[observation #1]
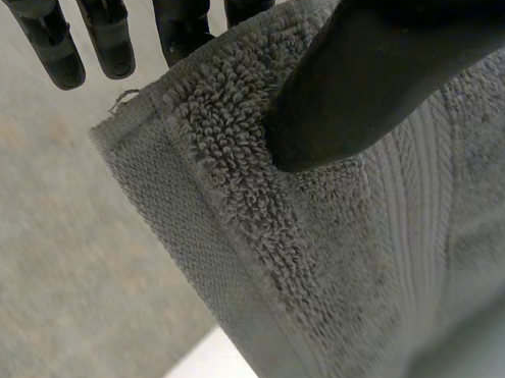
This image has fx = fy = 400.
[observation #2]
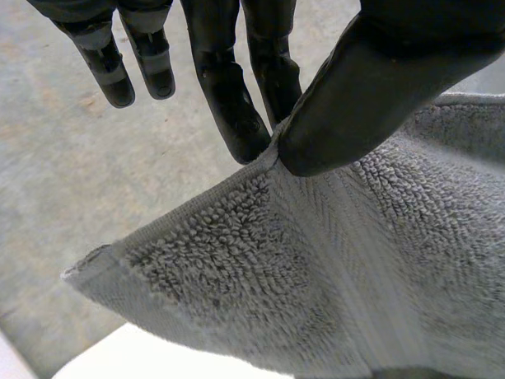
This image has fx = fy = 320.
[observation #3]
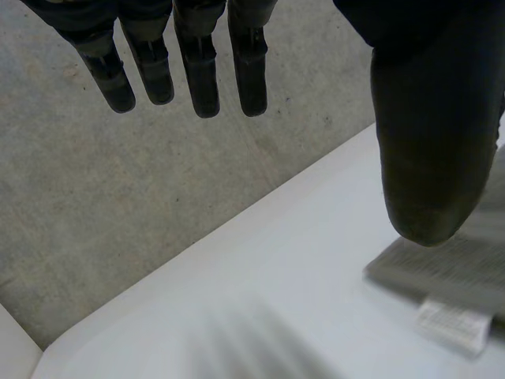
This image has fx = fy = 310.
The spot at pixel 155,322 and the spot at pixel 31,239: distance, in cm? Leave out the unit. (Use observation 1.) 22.9
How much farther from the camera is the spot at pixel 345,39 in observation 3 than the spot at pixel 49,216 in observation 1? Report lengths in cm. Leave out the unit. 20.9
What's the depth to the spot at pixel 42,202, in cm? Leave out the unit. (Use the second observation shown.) 58.4
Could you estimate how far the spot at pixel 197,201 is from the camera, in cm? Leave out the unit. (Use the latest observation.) 67.5
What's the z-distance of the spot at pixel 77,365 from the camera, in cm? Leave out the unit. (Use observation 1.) 58.7
